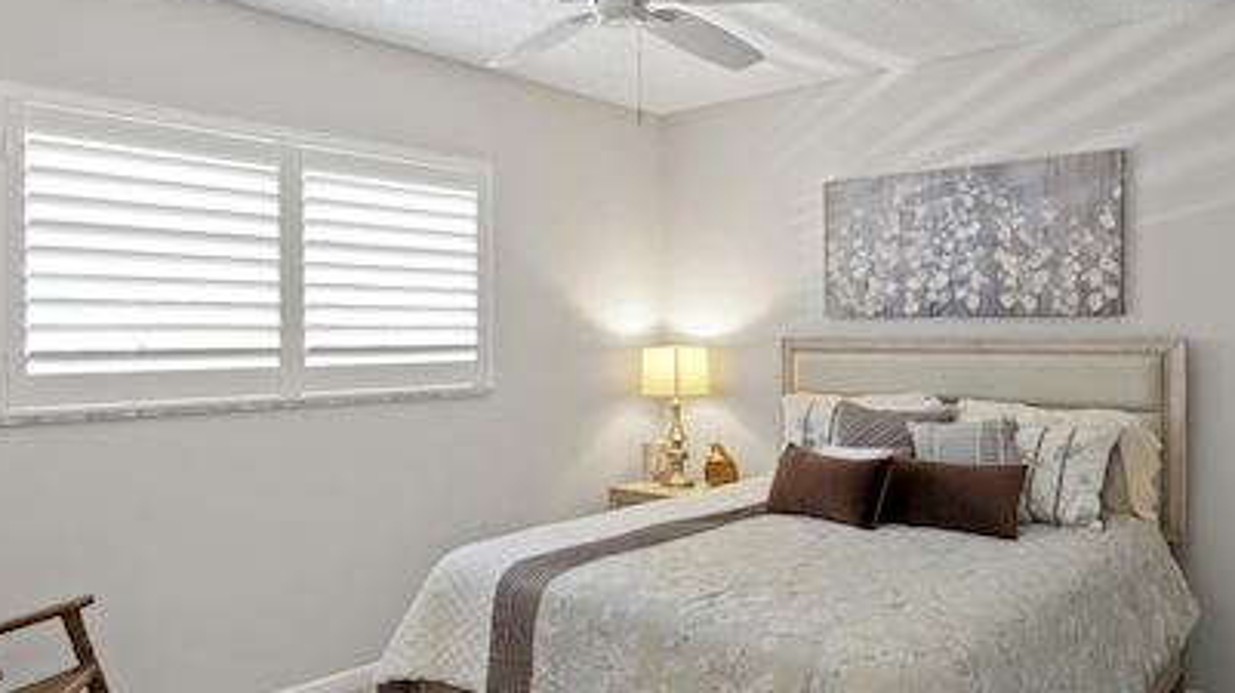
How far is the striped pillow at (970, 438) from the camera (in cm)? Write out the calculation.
Edges: (912, 445), (1016, 440)
Actual span ~ 35.3 cm
Span in pixels = sqrt((1016 - 912)**2 + (445 - 440)**2) = 104 px
Focal length ~ 990 px
Distance = focal length * actual span / span in pixels = 990 * 35.3 / 104 = 336.0 cm
